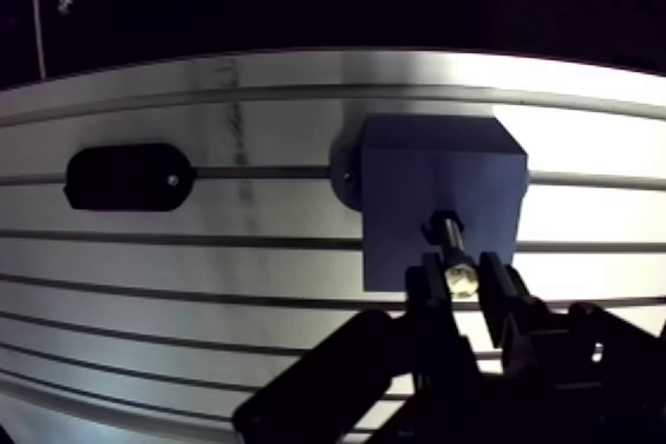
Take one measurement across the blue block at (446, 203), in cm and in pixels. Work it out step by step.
True span: about 7.3 cm
Edge pixels: (363, 203), (521, 203)
Span in the image = 521 - 363 = 158 px
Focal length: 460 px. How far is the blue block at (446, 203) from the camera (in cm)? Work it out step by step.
Distance from the camera = focal length * true span / span in the image = 460 * 7.3 / 158 = 21.3 cm
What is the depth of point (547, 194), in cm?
27.5
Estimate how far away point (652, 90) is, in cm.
23.9
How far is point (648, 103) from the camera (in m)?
0.243
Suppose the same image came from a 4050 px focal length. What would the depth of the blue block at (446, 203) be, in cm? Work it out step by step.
Distance from the camera = focal length * true span / span in the image = 4050 * 7.3 / 158 = 187.1 cm
